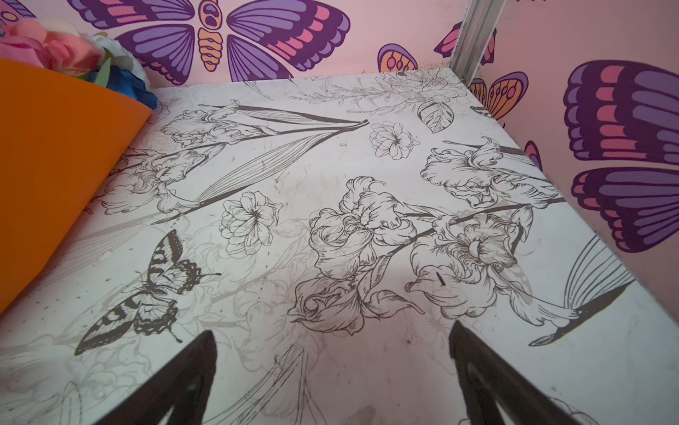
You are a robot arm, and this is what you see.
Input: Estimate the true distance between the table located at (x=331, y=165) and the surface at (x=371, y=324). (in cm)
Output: 15 centimeters
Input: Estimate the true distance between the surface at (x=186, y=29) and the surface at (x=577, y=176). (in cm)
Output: 53 centimeters
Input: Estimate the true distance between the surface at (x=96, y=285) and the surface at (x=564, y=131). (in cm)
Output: 48 centimeters
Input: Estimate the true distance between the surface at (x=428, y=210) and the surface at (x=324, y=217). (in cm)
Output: 10 centimeters
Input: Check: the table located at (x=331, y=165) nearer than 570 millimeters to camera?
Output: yes
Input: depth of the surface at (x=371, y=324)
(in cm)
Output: 16 centimeters
